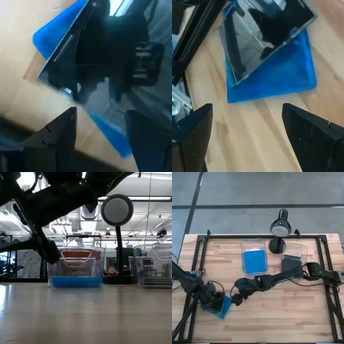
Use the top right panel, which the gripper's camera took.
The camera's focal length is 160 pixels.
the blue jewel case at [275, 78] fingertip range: 9.5 centimeters
